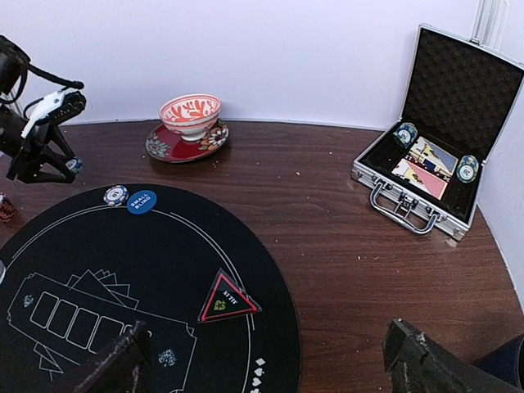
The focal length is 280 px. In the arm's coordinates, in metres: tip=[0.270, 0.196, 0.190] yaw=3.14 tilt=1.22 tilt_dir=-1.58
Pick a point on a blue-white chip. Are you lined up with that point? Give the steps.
Blue-white chip: at (142, 201)
Spot straight below the gripper: (272, 391)
Error right in the picture ≈ -0.187 m
Error up in the picture ≈ 0.247 m
Picture right, in the arm's axes = (cos(yaw), sin(yaw)) = (cos(3.14), sin(3.14)) = (-1.000, 0.002)
Picture up, in the arm's axes = (-sin(yaw), cos(yaw)) = (-0.002, -1.000)
Move = error right × picture right + error up × picture up = -0.187 × (-1.000, 0.002) + 0.247 × (-0.002, -1.000) = (0.187, -0.247) m
Target = tip + move = (0.270, 0.196) + (0.187, -0.247) = (0.457, -0.051) m
Length of the move = √(0.187² + (-0.247)²) = 0.310 m
Lined up (within 0.02 m)? 0.310 ≥ 0.02, so no
